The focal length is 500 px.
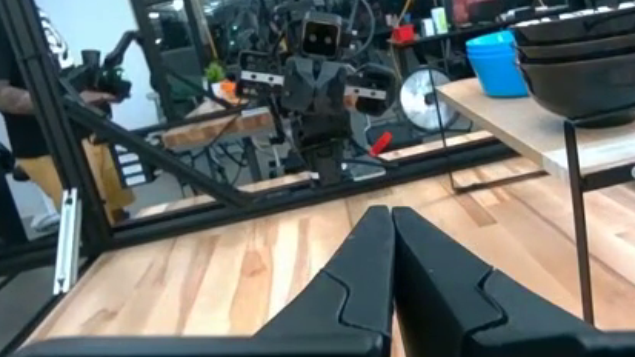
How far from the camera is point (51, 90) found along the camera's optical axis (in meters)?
0.708

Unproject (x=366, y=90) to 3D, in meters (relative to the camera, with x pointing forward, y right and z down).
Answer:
(0.602, 0.060, -0.107)

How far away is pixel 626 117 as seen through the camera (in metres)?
0.335

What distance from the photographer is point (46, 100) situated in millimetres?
710

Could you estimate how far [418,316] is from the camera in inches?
3.30

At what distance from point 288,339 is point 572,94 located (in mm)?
335

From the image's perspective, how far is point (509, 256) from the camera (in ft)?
1.627

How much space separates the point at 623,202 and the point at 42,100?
0.753 metres

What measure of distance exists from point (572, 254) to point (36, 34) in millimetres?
715

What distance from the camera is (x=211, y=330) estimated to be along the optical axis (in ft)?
1.655

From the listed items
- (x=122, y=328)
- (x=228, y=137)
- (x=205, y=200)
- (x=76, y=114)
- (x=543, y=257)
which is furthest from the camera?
(x=228, y=137)

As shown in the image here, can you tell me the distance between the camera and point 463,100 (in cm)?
53.6

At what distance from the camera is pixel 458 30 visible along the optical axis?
13.126 feet

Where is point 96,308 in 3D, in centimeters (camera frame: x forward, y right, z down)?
(61.2, -25.7, 15.1)

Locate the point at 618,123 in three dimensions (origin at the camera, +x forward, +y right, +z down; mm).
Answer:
(337, 213, -38)

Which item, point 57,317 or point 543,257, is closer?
point 543,257

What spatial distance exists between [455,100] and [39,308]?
0.565m

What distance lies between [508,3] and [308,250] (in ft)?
13.381

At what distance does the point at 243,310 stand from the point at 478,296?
0.484 meters

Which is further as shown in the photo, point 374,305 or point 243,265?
point 243,265

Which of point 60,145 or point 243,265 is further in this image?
point 60,145

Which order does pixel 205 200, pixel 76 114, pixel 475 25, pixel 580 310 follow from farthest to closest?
pixel 475 25, pixel 205 200, pixel 76 114, pixel 580 310

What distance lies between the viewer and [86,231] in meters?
0.772
